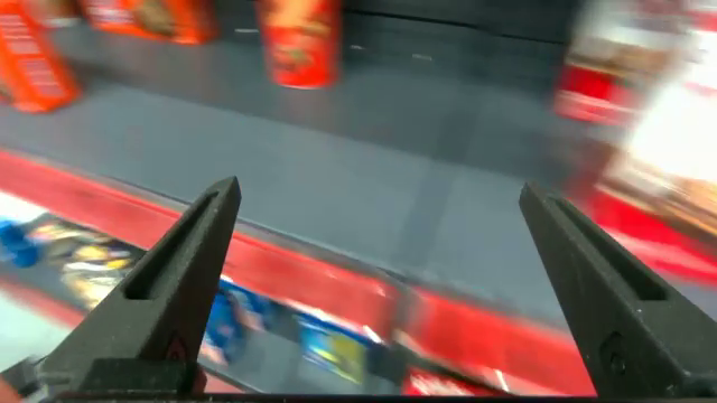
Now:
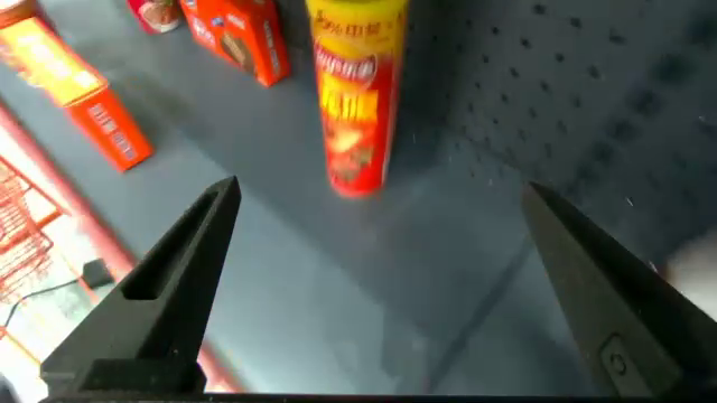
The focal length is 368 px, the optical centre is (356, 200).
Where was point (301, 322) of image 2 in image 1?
[298, 166]
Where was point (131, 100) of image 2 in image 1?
hidden
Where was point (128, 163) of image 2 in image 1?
[48, 102]
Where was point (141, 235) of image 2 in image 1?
[89, 152]
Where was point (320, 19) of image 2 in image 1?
out of view
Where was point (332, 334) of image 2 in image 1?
[331, 165]
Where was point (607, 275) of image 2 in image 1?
on the gripper
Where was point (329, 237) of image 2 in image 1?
[296, 113]
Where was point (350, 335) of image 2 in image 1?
[348, 162]
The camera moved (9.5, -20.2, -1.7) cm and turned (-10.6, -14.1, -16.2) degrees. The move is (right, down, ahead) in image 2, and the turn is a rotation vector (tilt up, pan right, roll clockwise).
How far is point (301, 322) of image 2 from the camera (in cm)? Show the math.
Match in image 1: (298, 166)
Lens distortion: small
Corrected for the turn = (298, 166) rotated by (10.6, 14.1, 16.2) degrees = (410, 94)
Parallax in y = 94 - 322 = -228 px
Pixels from centre = 94 - 200 = -106 px
Depth = (focal length · move down - pixels from centre · move ahead) / parallax = (368 · (-20.2) - (-106) · (-1.7)) / (-228) = (-7433.6 - 180.2) / (-228) = -7613.8 / (-228) = 33.4 cm
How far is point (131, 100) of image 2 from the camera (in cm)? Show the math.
Match in image 1: hidden, so can't triangulate
Depth by eye ≈ 48.9 cm
